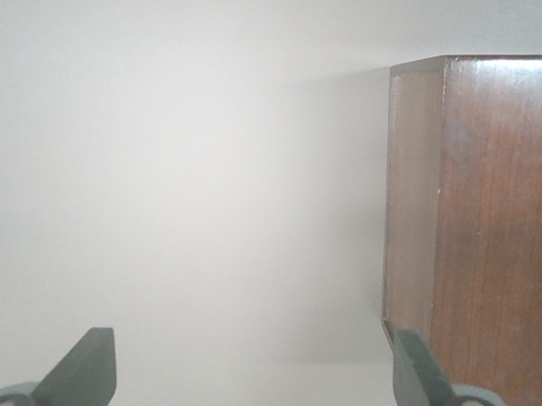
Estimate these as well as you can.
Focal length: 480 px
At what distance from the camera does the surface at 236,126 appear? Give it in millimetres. It's roughly 604 mm from the lens.
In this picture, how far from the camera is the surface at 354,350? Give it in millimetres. It's about 671 mm away.
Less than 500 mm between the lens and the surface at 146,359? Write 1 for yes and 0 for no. 0
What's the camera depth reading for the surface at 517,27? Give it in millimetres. 564 mm or so.
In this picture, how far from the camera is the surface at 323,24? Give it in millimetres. Its depth is about 571 mm.
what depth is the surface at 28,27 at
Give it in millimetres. Its depth is about 584 mm.
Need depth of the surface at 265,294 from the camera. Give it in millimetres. I'd say 656 mm.
